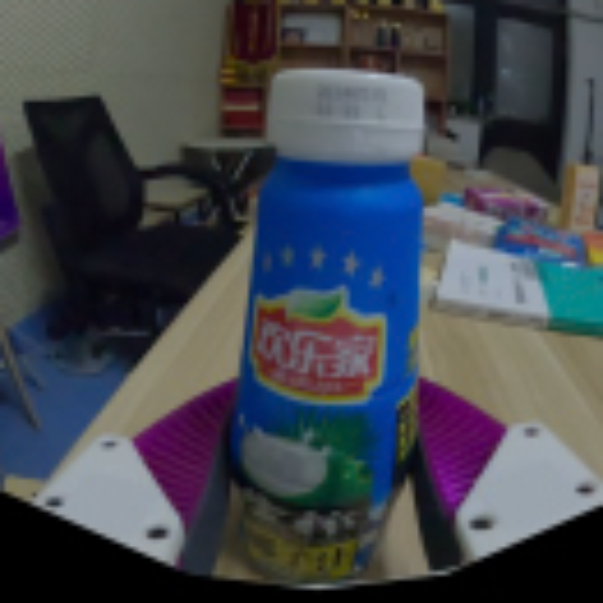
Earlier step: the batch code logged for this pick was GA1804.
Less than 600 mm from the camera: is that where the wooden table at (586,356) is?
yes
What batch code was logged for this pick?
GA1804
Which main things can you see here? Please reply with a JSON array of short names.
["blue bottle with white cap", "wooden table", "black office chair", "wooden shelving", "books and packages", "purple and white gripper"]
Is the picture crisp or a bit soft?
A bit soft and blurry
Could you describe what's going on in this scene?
A gripper with purple ribbed fingers and white plates is positioned around a blue drink container with a white cap, above a light wooden surface. Behind it are books and colourful packages, with a black office chair to the left and wooden shelving at the back of the room.
